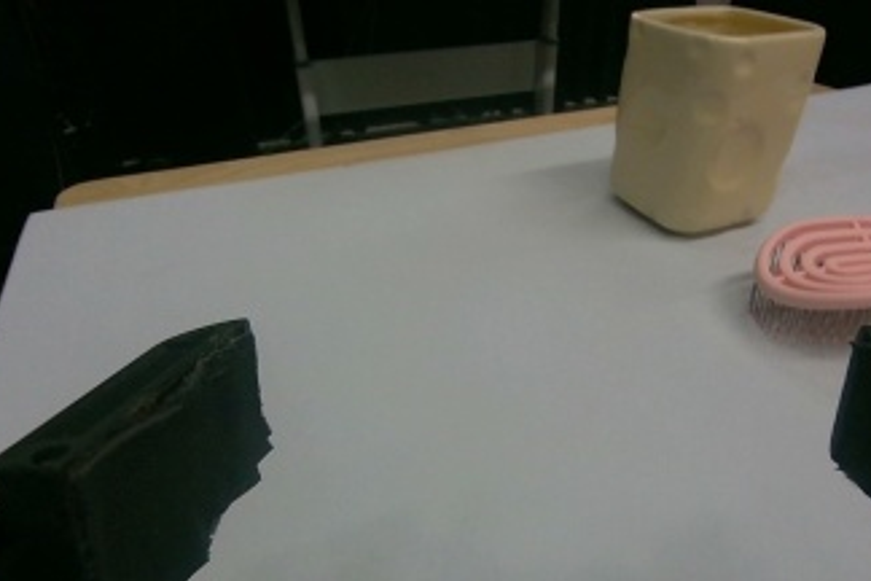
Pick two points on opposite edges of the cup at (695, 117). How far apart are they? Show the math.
Physical span ≈ 9.8 cm
Opposite edges: (619, 106), (795, 133)
Span in pixels = sqrt((795 - 619)^2 + (133 - 106)^2) = 178 px
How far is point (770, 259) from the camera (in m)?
0.279
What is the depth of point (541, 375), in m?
0.250
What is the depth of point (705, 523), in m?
0.194
